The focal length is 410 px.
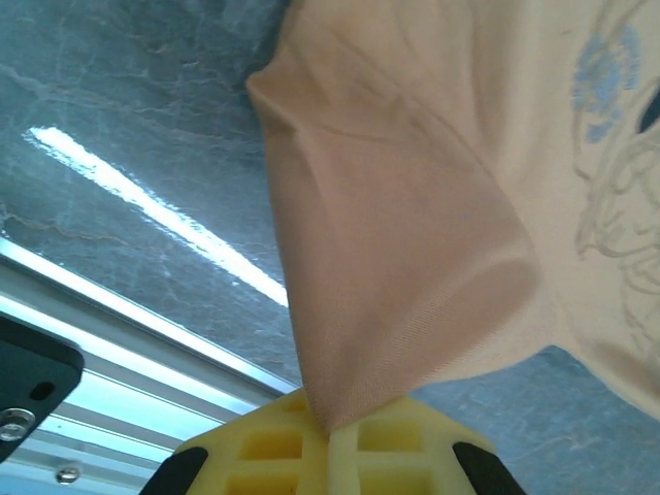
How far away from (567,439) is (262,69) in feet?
1.366

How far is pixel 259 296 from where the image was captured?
0.606 ft

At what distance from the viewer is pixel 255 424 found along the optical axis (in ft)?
0.230

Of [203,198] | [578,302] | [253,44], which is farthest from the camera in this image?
[578,302]

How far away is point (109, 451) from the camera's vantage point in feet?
0.670

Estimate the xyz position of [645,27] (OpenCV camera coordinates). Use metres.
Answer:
(0.130, -0.090, 0.164)

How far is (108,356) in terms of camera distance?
177 mm

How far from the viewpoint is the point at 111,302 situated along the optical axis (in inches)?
6.52

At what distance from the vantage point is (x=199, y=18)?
12.5 cm

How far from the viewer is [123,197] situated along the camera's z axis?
0.474 feet

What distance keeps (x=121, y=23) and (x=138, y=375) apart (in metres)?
0.146

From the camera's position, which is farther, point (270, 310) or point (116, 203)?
point (270, 310)

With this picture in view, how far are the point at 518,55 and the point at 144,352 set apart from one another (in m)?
0.199

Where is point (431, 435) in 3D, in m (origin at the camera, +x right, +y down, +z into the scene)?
(0.017, 0.030, 0.065)

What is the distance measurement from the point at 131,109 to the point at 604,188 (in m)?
0.214

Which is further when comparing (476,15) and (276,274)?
(276,274)

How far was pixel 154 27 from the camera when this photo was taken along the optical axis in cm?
12.2
